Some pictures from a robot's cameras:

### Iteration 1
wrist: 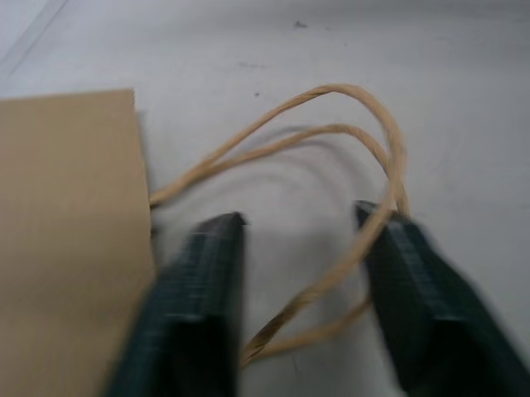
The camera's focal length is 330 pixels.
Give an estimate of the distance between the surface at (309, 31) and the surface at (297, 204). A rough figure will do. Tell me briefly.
It comes to 10 cm.

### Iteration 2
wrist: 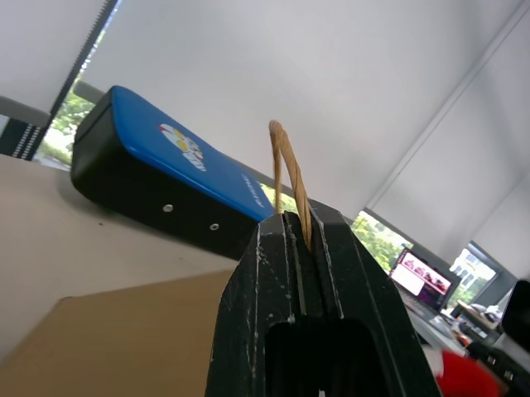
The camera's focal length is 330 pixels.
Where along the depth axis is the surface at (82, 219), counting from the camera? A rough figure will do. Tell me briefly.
I'd estimate 41 cm.

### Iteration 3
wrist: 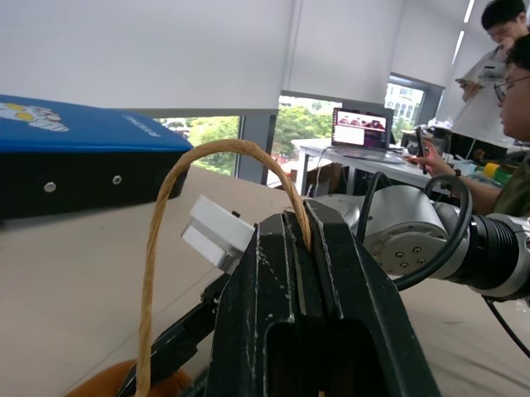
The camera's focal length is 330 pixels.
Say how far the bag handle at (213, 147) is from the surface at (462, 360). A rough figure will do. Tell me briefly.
Somewhere around 34 cm.
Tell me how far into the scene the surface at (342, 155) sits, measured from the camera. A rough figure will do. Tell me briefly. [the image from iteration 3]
Estimated at 143 cm.
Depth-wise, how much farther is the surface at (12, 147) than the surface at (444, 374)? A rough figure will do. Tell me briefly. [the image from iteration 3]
I'd say 6 cm.
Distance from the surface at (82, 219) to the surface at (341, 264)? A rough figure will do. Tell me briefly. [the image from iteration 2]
I'd say 43 cm.
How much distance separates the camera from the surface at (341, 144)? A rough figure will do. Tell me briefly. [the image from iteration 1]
I'd say 13 cm.
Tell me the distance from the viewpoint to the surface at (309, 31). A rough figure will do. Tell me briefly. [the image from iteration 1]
About 17 cm.
